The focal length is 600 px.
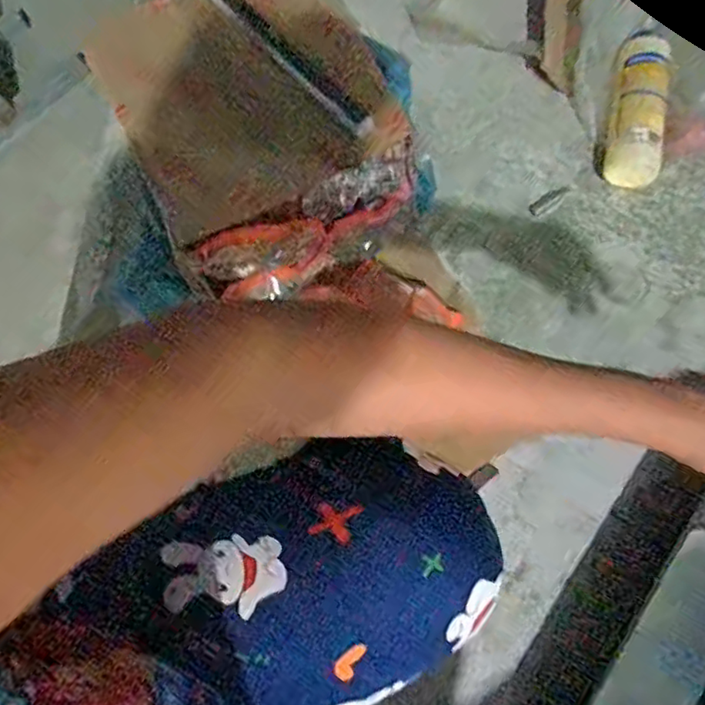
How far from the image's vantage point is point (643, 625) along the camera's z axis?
52.5 centimetres

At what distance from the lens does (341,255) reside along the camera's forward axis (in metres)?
0.68

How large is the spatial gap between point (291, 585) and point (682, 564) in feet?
1.30

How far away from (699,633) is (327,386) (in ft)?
1.40

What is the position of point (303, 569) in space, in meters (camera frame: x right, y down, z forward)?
(-0.025, 0.110, 0.304)

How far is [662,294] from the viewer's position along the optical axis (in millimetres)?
678

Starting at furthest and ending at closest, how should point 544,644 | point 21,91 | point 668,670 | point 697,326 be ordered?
point 21,91 > point 697,326 > point 544,644 > point 668,670

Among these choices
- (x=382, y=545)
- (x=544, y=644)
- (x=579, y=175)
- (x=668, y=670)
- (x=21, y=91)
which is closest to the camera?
(x=382, y=545)

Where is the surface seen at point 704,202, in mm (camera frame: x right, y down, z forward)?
(404, -173, 690)

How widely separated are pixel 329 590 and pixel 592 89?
689 mm

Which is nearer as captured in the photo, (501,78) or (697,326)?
(697,326)

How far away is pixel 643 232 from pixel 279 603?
608 mm

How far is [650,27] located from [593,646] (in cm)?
67.5

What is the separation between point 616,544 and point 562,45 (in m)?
0.59

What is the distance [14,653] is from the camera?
0.636ft

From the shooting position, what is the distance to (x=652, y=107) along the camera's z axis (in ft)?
2.27

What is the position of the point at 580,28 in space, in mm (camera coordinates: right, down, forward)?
(280, -397, 739)

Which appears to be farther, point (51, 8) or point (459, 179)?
point (51, 8)

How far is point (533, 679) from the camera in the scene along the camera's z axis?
57.3cm

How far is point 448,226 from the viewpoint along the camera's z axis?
0.73 m

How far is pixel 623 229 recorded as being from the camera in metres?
0.71

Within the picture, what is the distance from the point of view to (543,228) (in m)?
0.72
